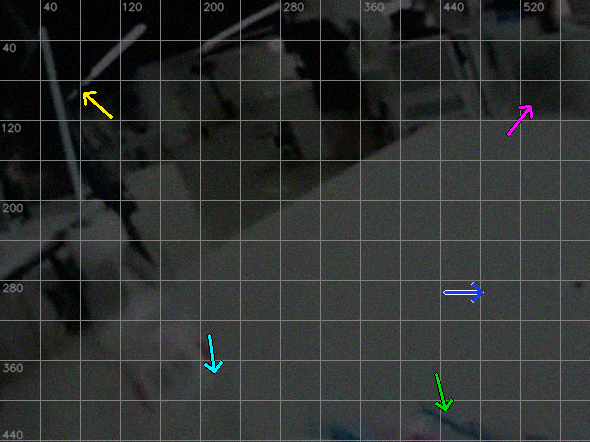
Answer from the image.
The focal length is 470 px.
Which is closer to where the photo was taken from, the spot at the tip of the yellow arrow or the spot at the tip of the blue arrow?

spot at the tip of the blue arrow

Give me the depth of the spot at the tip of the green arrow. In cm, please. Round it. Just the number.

27

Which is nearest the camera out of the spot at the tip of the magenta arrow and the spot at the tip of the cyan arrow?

spot at the tip of the cyan arrow

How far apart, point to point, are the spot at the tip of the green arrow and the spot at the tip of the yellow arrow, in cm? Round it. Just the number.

563

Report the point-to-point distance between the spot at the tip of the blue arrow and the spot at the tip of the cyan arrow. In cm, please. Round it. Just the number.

24

